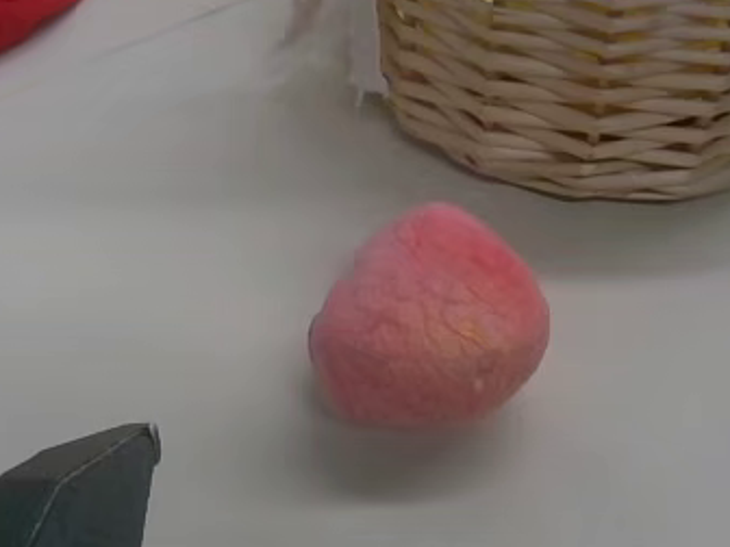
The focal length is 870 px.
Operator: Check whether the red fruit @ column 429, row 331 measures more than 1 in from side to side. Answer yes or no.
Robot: Yes.
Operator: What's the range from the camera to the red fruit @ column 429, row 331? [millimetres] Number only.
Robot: 200
